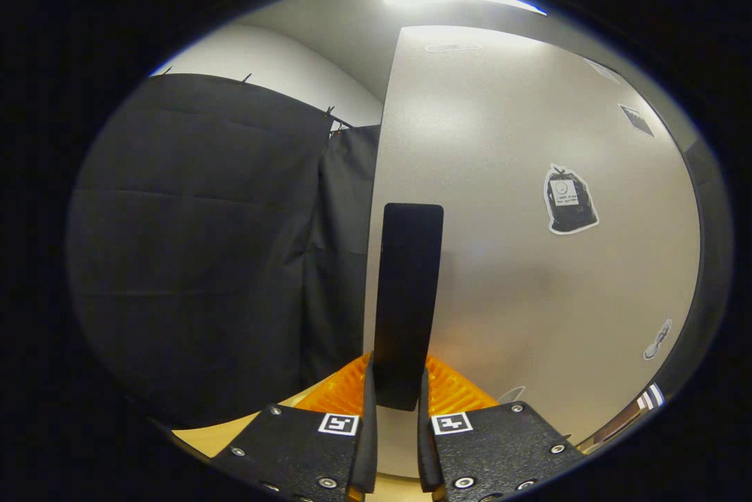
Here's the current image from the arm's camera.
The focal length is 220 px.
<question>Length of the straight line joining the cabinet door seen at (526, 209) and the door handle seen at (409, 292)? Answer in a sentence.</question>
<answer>Going straight from the cabinet door to the door handle covers 4.1 inches.</answer>
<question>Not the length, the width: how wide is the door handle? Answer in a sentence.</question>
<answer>In reality, the door handle is 1.2 inches wide.</answer>
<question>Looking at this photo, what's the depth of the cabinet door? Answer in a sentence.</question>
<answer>Measured from the camera, the cabinet door is 5.2 inches away.</answer>
